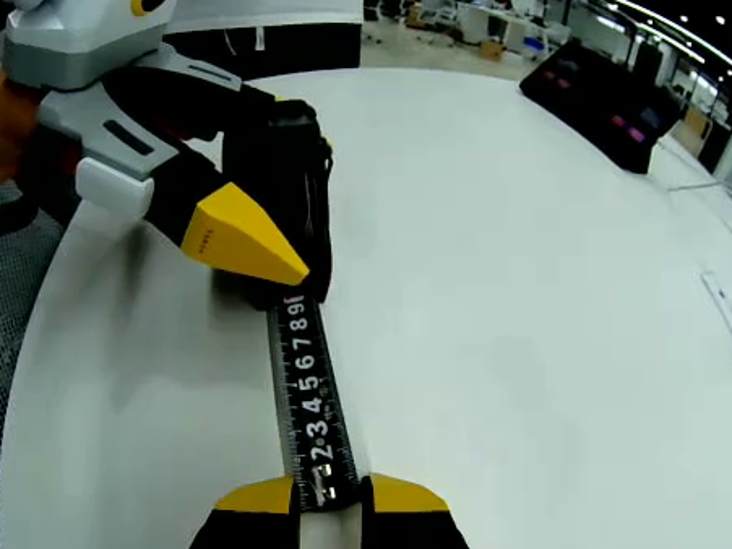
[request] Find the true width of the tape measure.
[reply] 2.4 cm
